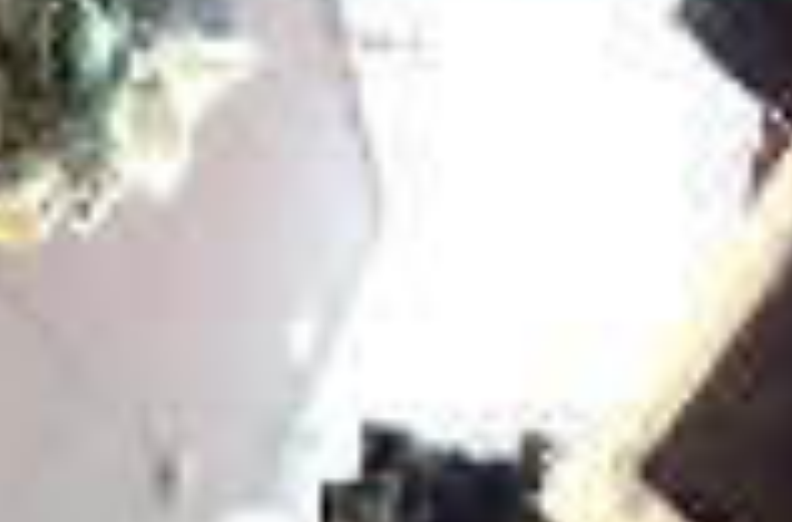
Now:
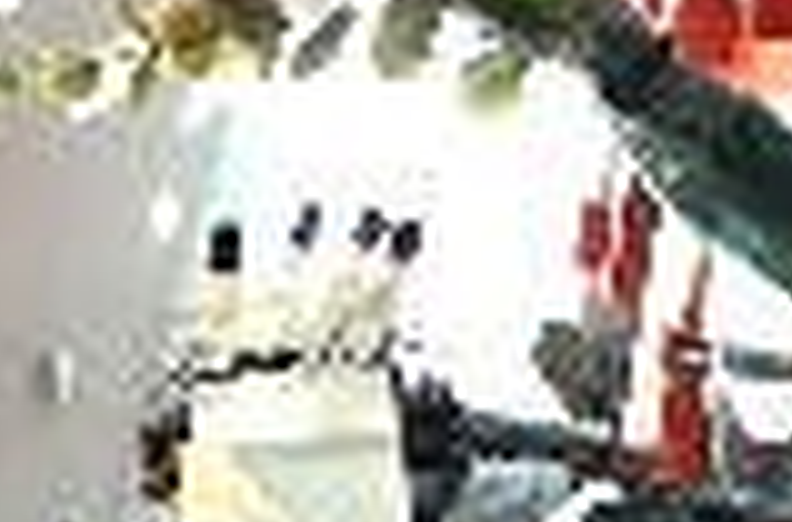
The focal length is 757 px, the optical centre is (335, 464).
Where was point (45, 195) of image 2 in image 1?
[195, 297]
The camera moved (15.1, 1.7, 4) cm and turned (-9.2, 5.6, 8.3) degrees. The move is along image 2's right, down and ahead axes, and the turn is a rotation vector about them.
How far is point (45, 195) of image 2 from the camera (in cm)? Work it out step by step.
In image 1: (195, 297)
Lens distortion: too large to triangulate
Depth by eye ~ 267.9 cm
